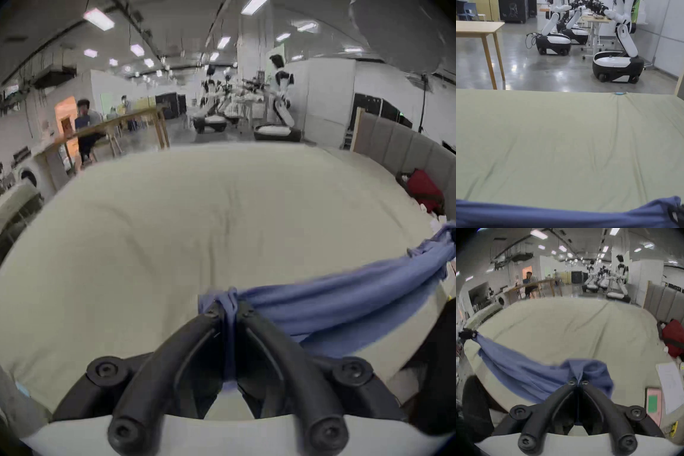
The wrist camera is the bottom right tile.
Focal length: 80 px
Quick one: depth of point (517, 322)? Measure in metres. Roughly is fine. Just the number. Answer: 0.54
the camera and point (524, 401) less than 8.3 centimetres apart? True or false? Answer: false
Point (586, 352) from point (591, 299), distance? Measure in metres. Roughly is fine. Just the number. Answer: 0.79
